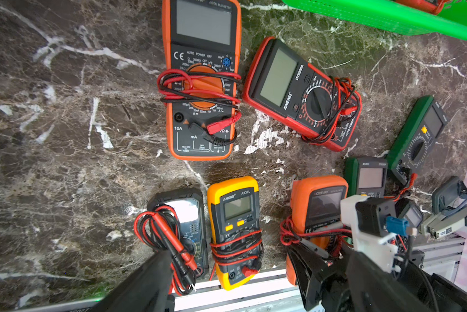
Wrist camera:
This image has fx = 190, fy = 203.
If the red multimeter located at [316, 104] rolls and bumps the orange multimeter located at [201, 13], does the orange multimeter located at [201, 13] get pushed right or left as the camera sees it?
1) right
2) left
2
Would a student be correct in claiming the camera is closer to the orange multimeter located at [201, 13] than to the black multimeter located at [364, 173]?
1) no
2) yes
2
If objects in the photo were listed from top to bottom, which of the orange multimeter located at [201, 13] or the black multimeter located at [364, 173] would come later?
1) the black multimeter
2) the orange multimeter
1
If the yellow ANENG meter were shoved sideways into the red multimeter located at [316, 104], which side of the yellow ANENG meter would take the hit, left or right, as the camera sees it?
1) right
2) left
1
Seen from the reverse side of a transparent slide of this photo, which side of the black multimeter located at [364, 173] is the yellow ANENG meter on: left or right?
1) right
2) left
1
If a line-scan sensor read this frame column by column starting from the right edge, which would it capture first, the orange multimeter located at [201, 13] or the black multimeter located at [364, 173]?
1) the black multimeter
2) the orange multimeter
1
